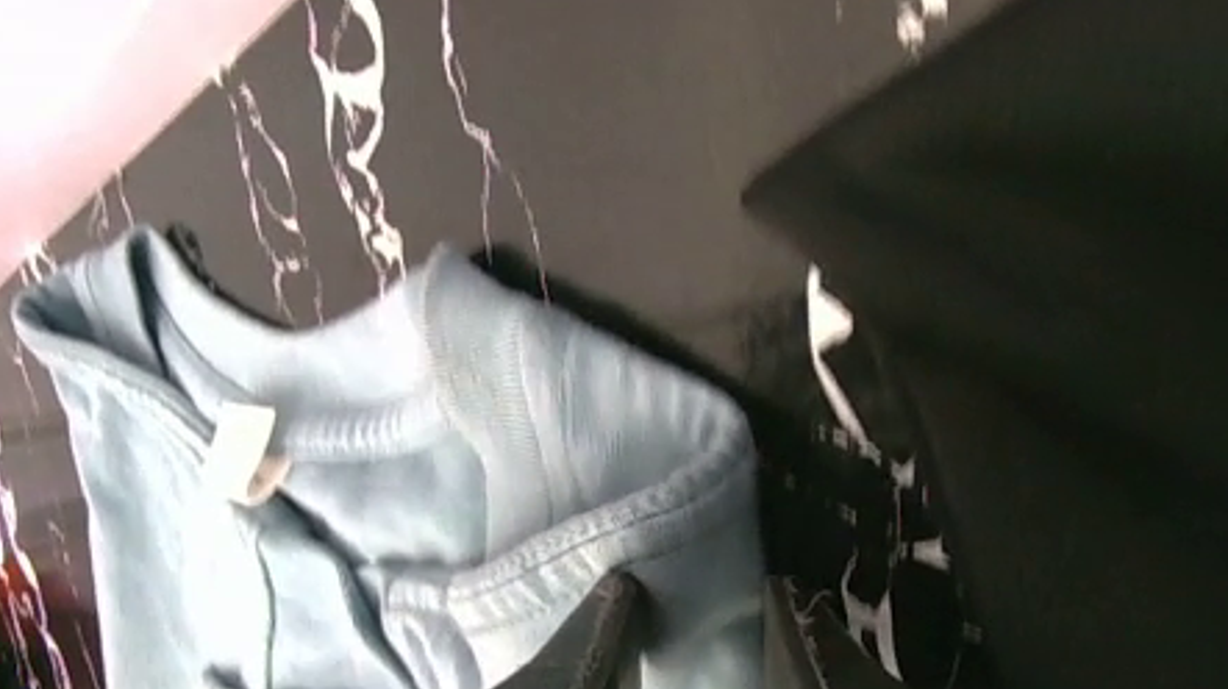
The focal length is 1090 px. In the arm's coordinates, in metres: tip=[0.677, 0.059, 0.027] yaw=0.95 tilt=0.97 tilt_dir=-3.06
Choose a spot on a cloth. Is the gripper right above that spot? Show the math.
Cloth: pixel (470, 448)
Spot straight below the gripper: (704, 594)
Gap right in the image ≈ -0.057 m
Gap up in the image ≈ 0.013 m
Image right, in the arm's axes = (cos(yaw), sin(yaw)) = (cos(0.95), sin(0.95)) = (0.582, 0.813)
Image up, in the arm's axes = (-sin(yaw), cos(yaw)) = (-0.813, 0.582)
Move = gap right * image right + gap up * image up = -0.057 * (0.582, 0.813) + 0.013 * (-0.813, 0.582) = (-0.044, -0.039) m
Target = tip + move = (0.677, 0.059) + (-0.044, -0.039) = (0.633, 0.020) m
Length of the move = sqrt((-0.044)^2 + (-0.039)^2) = 0.059 m
Lined up (within 0.02 m)? 0.059 >= 0.02, so no
